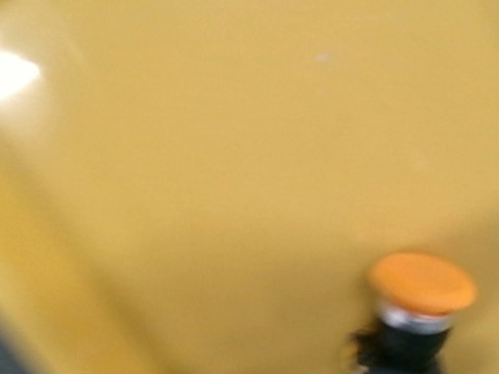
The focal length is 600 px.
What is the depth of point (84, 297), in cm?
24.6
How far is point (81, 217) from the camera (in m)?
0.241
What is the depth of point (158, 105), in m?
0.225
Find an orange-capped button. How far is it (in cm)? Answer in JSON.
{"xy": [420, 282], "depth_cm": 22.6}
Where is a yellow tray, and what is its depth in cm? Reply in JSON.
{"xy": [156, 107], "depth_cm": 22.5}
